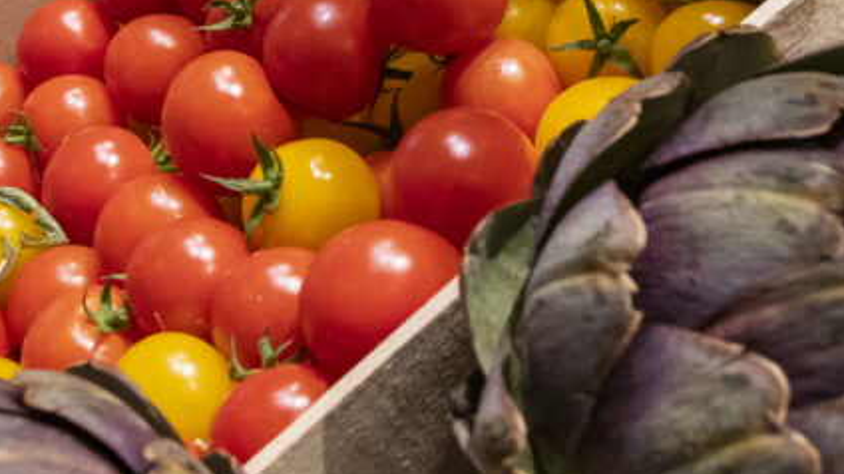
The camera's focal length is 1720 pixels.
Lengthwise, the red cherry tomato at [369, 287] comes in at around 4.0cm.
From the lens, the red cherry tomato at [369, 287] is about 39.8cm away.
